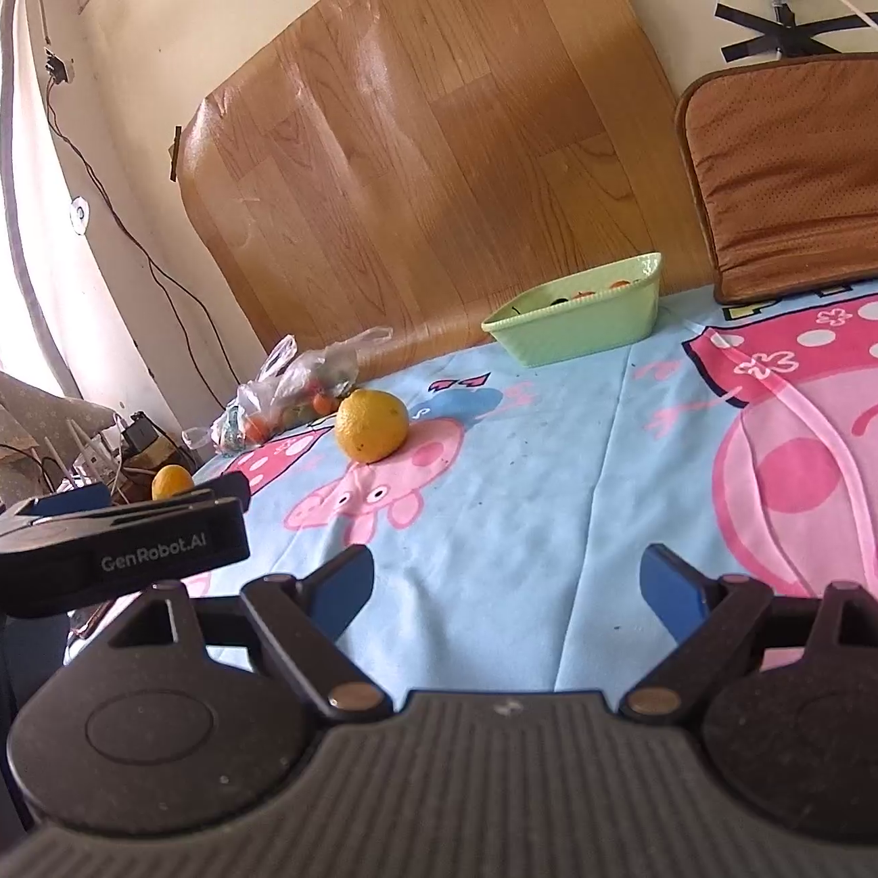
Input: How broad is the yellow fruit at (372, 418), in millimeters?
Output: Approximately 63 millimeters.
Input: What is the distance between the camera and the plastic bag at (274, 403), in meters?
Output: Approximately 0.643 meters.
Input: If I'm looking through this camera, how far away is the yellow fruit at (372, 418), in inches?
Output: Approximately 15.7 inches.
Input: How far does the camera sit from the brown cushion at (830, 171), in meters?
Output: Approximately 0.405 meters.
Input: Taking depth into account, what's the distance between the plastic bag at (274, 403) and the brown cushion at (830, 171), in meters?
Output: Approximately 0.748 meters.
